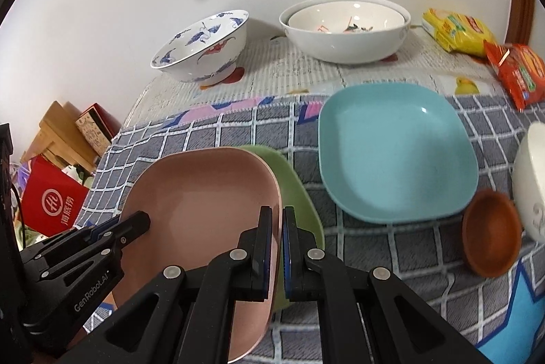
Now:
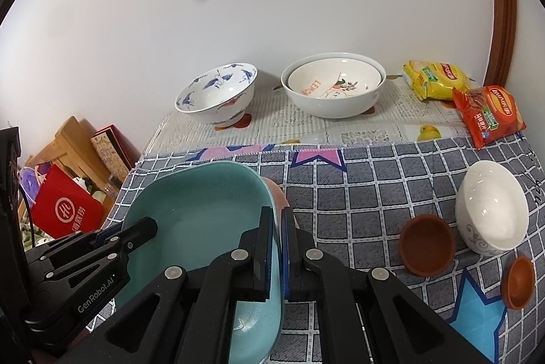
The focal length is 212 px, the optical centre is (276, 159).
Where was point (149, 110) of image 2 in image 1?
[131, 80]
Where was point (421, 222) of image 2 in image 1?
[485, 202]
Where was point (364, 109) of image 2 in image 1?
[388, 53]
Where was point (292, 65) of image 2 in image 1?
[293, 7]
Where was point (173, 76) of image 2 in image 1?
[153, 37]
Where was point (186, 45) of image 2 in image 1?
[165, 0]
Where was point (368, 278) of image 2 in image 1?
on the gripper
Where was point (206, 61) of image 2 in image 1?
[189, 15]
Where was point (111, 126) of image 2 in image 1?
[95, 105]
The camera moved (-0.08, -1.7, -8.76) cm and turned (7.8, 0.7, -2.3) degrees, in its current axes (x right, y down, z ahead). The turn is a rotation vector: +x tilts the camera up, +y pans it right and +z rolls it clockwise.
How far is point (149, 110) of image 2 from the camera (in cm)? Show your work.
Match in image 1: (131, 80)
Lens distortion: too large to triangulate
Depth ≈ 56.6 cm
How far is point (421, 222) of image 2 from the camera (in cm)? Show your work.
Match in image 1: (485, 202)
Lens distortion: too large to triangulate
Depth ≈ 18.7 cm
